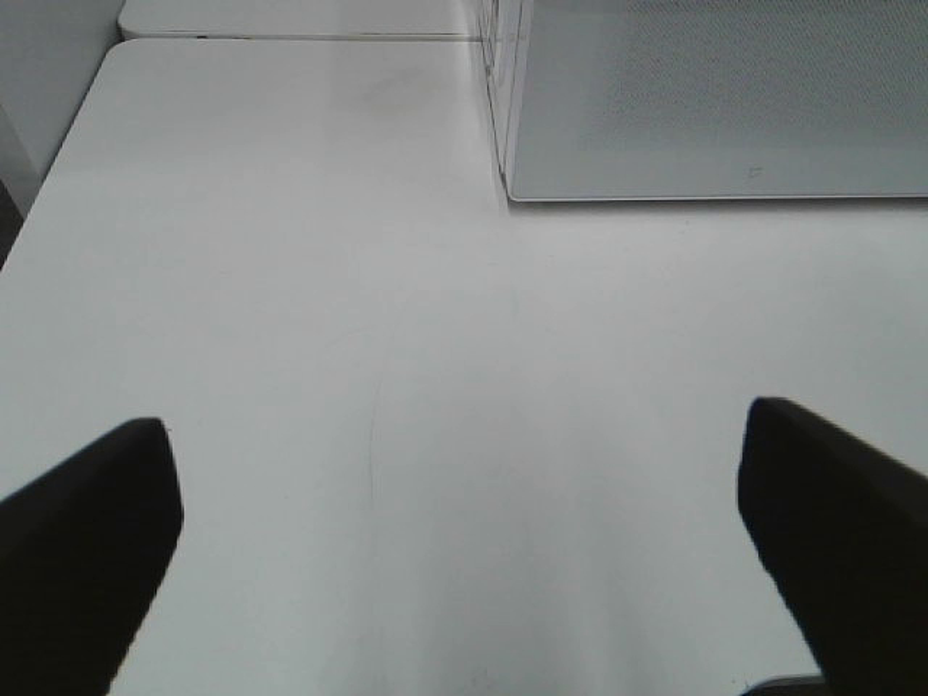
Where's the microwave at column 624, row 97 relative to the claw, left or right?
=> right
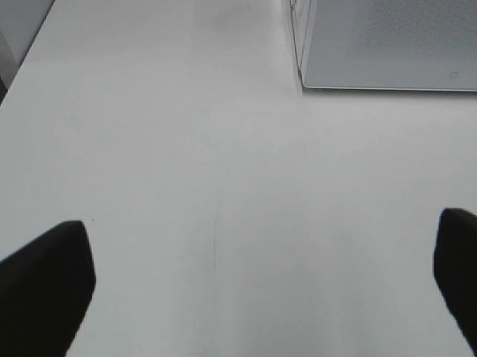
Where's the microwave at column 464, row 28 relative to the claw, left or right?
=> right
